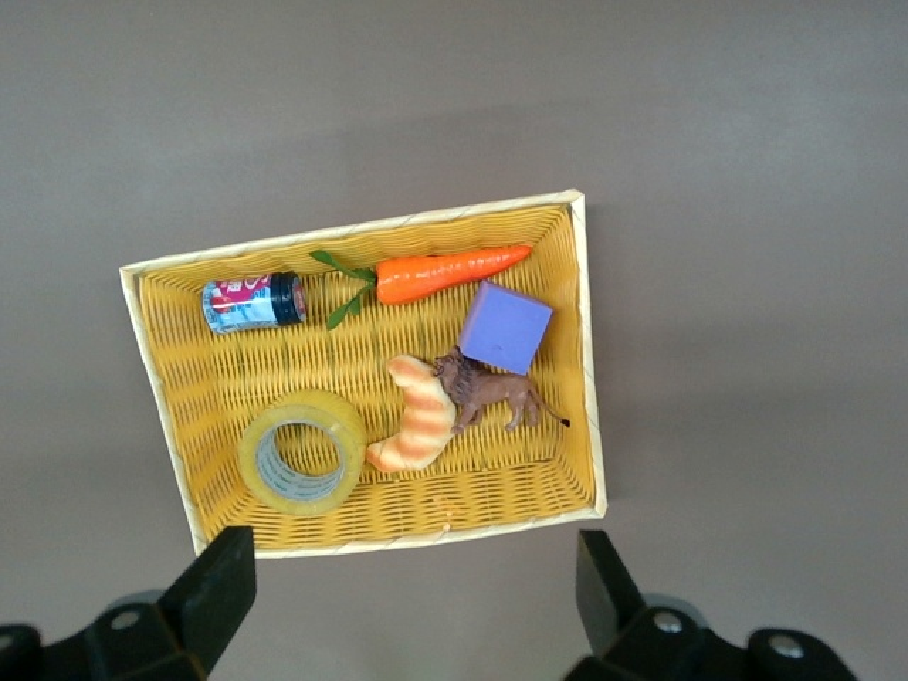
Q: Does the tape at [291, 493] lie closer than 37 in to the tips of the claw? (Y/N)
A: Y
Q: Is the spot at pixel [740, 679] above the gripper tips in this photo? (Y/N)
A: N
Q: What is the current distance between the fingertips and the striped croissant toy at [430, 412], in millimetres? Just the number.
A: 347
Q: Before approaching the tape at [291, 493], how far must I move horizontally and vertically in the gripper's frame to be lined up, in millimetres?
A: left: 143, down: 124
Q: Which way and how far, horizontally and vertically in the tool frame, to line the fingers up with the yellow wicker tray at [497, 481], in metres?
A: right: 0.053, down: 0.120
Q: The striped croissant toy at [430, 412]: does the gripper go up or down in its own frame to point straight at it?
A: down
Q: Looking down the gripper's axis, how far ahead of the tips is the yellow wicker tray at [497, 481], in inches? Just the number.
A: 14.3
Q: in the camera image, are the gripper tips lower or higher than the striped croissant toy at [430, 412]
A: lower
